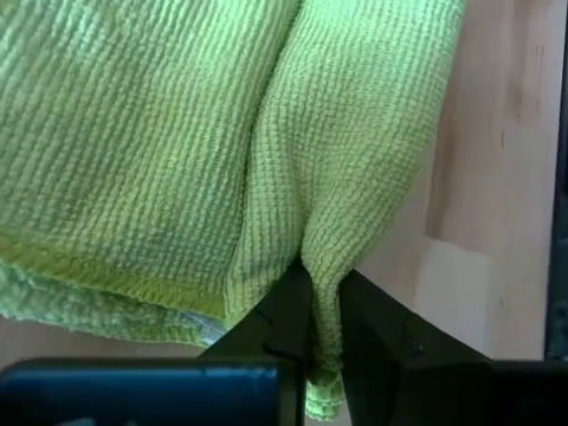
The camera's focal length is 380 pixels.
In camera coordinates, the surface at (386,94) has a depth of 12 cm.
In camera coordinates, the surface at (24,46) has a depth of 10 cm.
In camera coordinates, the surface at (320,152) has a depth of 11 cm.
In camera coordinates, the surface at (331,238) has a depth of 10 cm.
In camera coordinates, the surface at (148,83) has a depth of 11 cm.
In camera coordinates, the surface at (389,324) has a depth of 7 cm.
